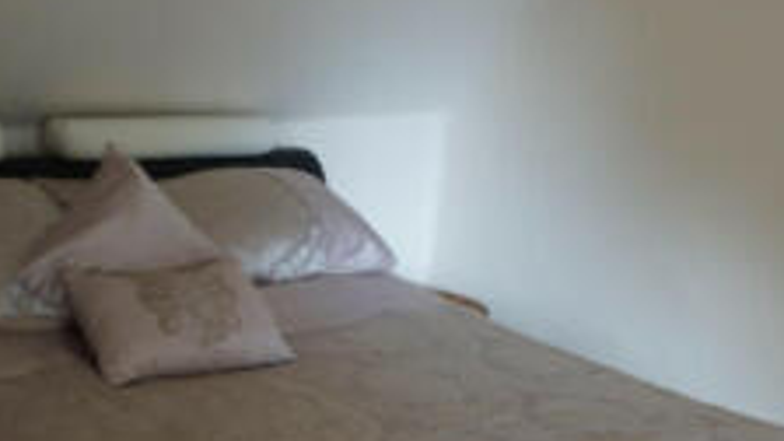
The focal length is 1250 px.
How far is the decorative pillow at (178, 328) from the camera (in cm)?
241.5
